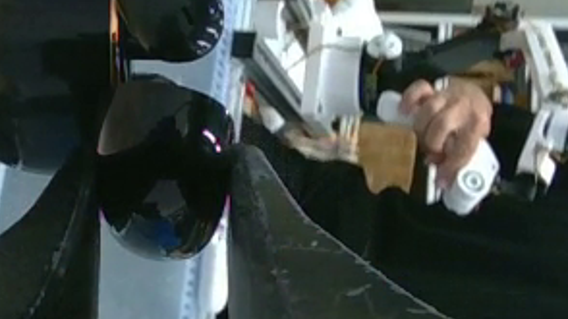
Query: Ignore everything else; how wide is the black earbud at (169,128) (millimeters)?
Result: 20 millimeters
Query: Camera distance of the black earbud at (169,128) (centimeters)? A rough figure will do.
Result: 12 centimeters
